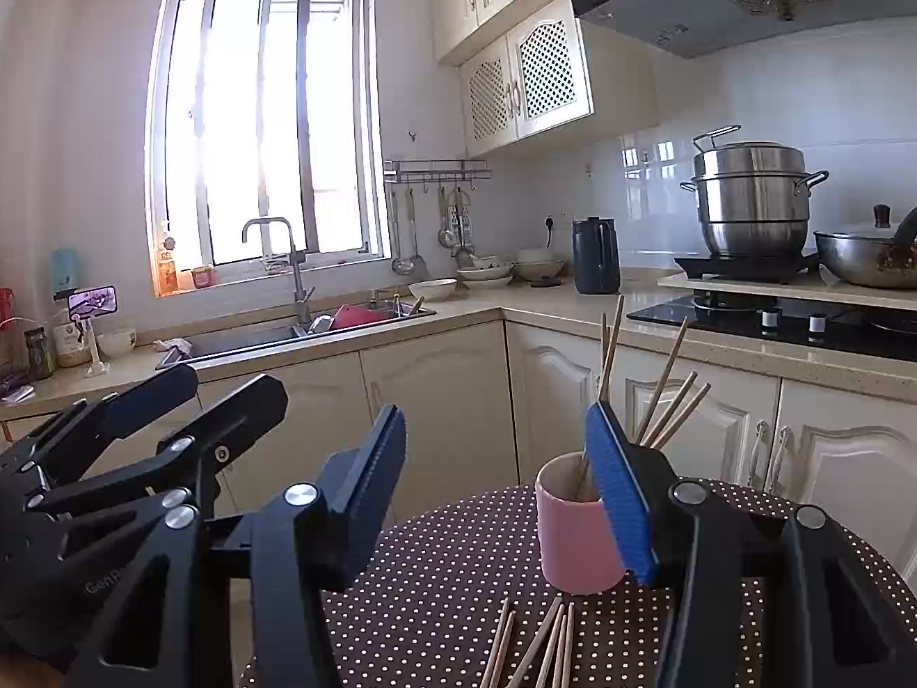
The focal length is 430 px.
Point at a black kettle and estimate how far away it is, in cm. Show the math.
Pixel: (595, 236)
Opposite edges: (573, 256), (618, 254)
Apparent size = sqrt((618 - 573)^2 + (256 - 254)^2) = 45 px
Physical size ≈ 14.7 cm
Depth = focal length * physical size / apparent size = 430 * 14.7 / 45 = 140.5 cm
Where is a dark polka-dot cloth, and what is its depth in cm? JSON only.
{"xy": [414, 629], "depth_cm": 29.6}
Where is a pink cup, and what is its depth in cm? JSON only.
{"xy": [580, 556], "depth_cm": 31.2}
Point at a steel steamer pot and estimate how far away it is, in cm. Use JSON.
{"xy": [754, 189], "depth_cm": 80.0}
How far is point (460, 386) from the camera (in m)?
1.255
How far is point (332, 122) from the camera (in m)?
1.633
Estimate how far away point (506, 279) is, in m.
1.778
